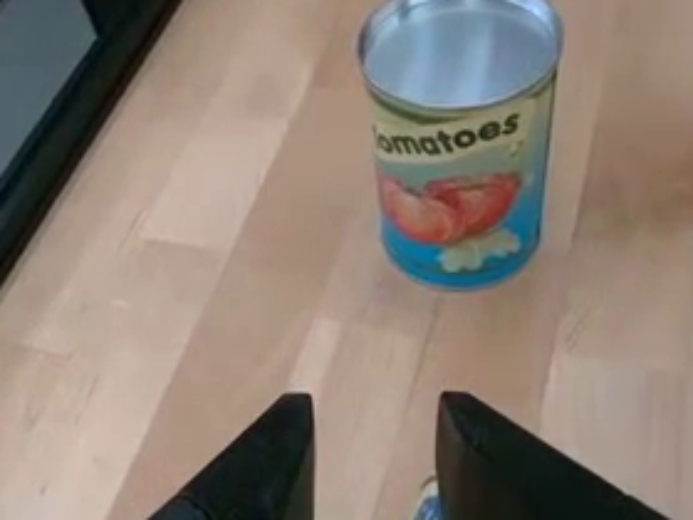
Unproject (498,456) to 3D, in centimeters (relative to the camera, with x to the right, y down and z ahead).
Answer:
(1.6, 2.1, 8.5)

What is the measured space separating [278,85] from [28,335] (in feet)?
0.592

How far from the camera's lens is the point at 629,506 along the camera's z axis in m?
0.074

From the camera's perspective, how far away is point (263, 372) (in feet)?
1.051

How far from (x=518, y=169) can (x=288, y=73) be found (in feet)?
0.599

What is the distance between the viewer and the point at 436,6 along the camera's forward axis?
277mm

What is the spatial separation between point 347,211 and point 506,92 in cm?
12.3

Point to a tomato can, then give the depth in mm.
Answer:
[461, 134], 264 mm

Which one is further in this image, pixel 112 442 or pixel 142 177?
pixel 142 177

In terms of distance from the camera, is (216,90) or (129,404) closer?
(129,404)

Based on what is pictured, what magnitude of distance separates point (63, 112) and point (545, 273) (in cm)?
24.9

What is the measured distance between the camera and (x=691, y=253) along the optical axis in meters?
0.332

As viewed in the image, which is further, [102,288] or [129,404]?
[102,288]

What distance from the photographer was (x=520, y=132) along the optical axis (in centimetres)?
27.0

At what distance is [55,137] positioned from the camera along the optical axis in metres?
0.392

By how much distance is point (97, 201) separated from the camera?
15.26 inches

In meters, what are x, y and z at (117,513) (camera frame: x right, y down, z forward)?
(-0.086, 0.095, 0.291)

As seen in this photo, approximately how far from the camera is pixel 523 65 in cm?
26.1
